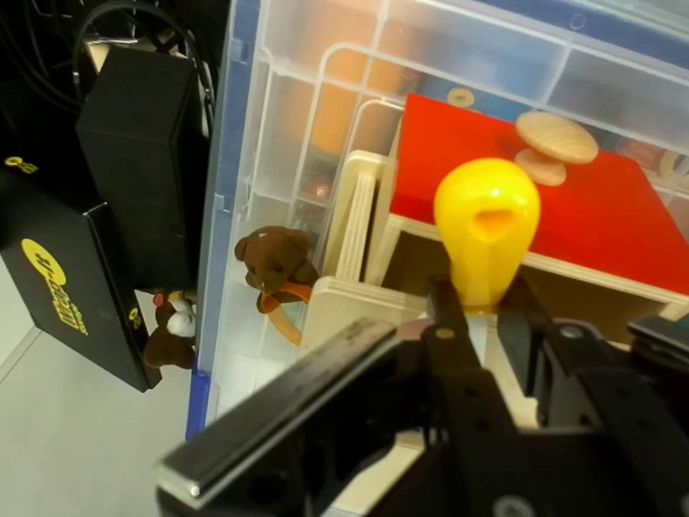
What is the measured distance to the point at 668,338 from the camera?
0.381ft

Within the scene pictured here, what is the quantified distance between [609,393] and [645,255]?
10.8cm

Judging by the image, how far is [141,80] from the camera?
0.368 meters

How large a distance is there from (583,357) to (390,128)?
17.8cm

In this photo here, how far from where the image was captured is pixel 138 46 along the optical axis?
38.9cm

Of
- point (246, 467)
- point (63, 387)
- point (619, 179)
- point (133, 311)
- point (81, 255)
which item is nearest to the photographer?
point (246, 467)

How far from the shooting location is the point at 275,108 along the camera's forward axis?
266 mm

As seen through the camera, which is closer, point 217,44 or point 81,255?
point 217,44

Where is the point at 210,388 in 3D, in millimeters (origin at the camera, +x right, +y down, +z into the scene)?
(-106, 104, 432)

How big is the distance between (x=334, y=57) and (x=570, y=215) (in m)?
0.131

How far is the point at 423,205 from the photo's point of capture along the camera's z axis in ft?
0.574

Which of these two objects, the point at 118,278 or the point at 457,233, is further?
the point at 118,278

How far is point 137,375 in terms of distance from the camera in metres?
0.539

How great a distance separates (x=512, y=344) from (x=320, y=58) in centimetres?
16.3

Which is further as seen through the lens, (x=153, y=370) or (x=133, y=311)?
(x=153, y=370)

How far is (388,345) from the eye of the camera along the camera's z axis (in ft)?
0.395

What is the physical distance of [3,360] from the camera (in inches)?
45.12

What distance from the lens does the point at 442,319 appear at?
0.134 meters

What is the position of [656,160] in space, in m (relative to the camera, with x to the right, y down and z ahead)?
(0.156, -0.049, 0.252)

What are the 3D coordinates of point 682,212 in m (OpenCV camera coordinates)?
(0.181, -0.025, 0.268)

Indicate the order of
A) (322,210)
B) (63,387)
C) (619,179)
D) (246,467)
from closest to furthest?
(246,467) → (619,179) → (322,210) → (63,387)

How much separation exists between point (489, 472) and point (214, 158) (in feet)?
0.923

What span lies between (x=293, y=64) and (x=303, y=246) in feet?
0.309
